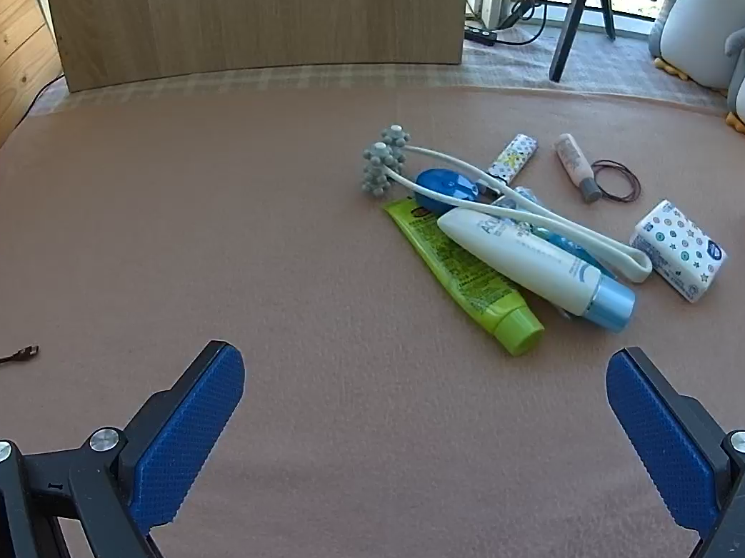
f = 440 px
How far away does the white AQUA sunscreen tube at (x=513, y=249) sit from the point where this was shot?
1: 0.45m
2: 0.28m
2

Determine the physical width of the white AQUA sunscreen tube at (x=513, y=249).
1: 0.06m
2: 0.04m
2

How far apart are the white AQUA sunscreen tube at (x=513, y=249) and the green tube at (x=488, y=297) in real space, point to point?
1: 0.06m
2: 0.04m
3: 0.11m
2

